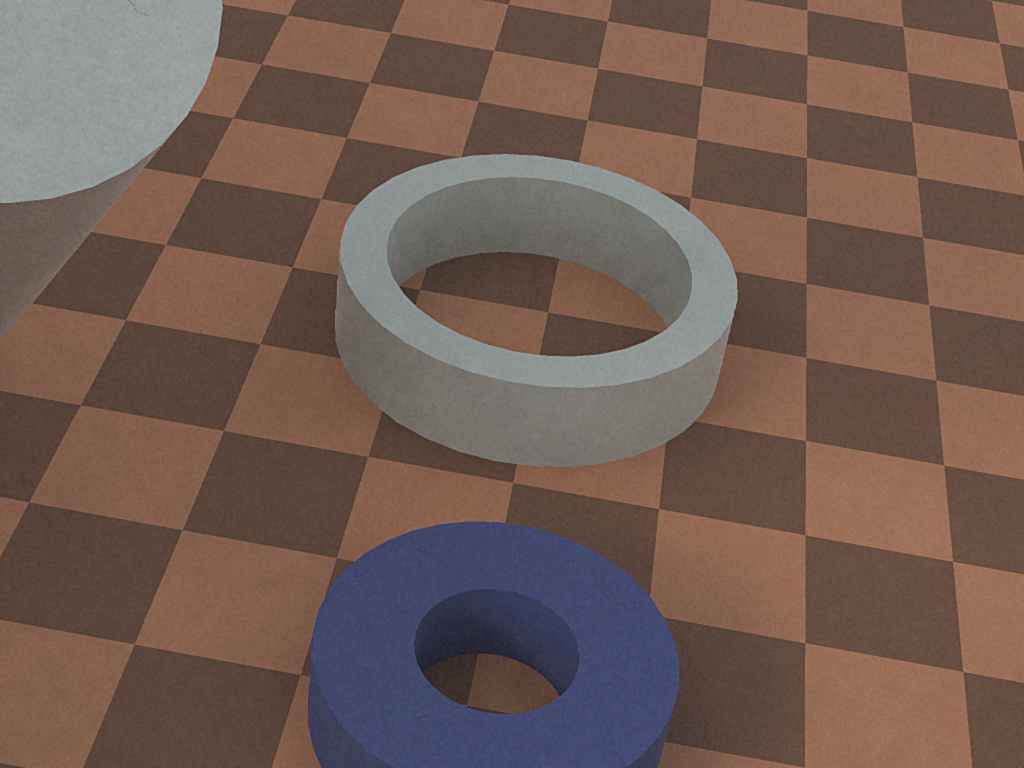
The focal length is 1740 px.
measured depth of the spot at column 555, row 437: 40.0 cm
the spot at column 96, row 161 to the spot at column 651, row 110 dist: 33.1 cm
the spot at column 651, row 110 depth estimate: 54.2 cm
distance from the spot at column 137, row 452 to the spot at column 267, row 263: 8.1 cm
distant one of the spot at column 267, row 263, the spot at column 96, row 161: the spot at column 267, row 263
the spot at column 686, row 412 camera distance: 41.7 cm
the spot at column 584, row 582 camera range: 35.0 cm
